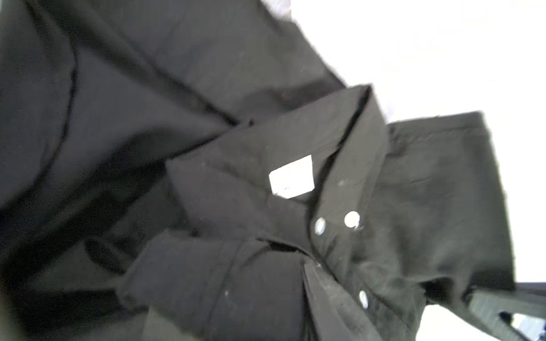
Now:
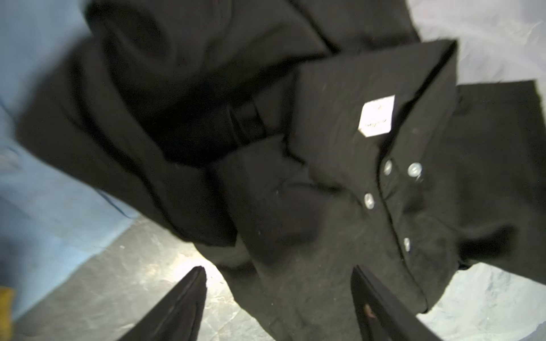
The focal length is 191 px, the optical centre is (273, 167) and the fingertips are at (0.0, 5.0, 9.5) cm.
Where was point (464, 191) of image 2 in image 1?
[403, 240]
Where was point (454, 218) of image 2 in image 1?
[397, 266]
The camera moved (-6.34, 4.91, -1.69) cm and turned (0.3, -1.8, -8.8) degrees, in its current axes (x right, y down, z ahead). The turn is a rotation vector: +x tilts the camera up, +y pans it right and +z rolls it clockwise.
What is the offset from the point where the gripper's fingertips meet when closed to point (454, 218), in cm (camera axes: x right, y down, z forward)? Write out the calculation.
Match in image 1: (397, 266)
Lens distortion: small
Without the rotation = (397, 266) rotated by (-0.3, 1.8, 8.8) degrees = (389, 288)
Parallax in y = 288 - 218 = 70 px
Pixels from centre = 288 - 167 = 121 px
Depth = (focal length × move down - pixels from centre × move ahead) / parallax = (191 × 4.91 - 121 × (-1.69)) / 70 = (937.81 - (-204.49)) / 70 = 1142.3 / 70 = 16.3 cm
Right of the camera ≈ 15.4 cm
Down from the camera ≈ 4.0 cm
Offset = (right, down, depth) - fingertips = (15.4, 4.0, 16.3) - (0.0, 5.0, 9.5) = (15.4, -1.0, 6.8) cm
Between the fingers? no
